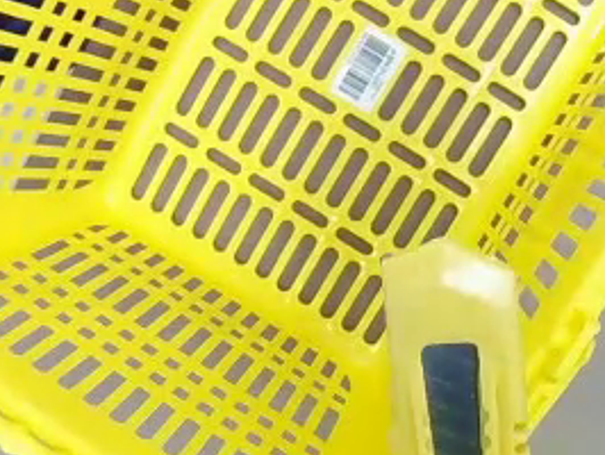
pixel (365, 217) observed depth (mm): 434
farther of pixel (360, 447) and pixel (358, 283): pixel (358, 283)
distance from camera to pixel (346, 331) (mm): 444
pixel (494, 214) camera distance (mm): 408
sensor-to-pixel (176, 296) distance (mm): 414
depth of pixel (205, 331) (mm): 395
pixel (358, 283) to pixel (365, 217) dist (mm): 35
